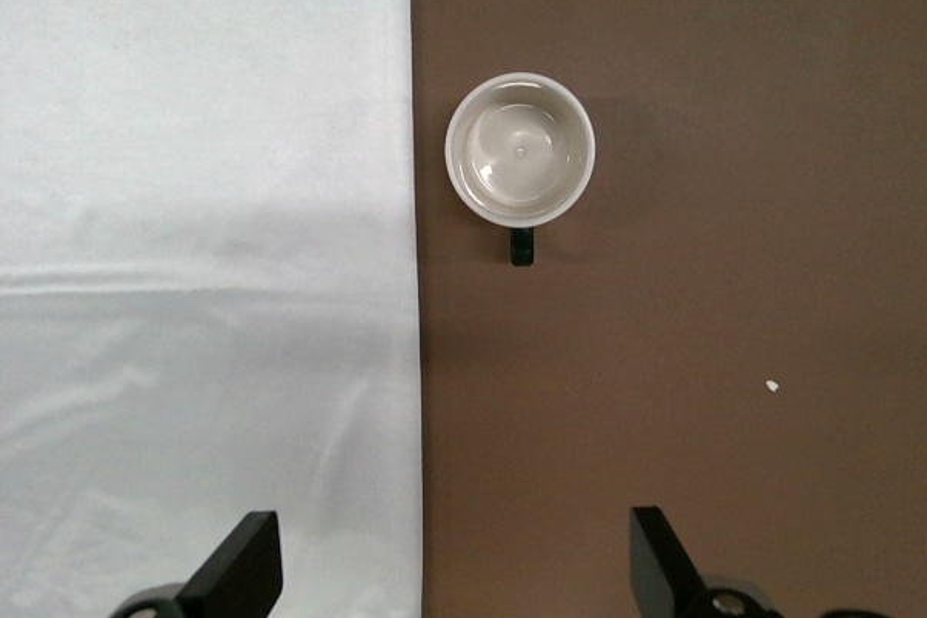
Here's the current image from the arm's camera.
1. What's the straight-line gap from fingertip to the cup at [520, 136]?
Around 34.5 cm
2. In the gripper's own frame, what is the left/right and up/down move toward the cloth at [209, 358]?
23.2 cm left; 3.0 cm down
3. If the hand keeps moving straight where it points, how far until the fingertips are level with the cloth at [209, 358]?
Around 34.6 cm
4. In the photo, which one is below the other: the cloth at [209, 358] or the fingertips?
The fingertips
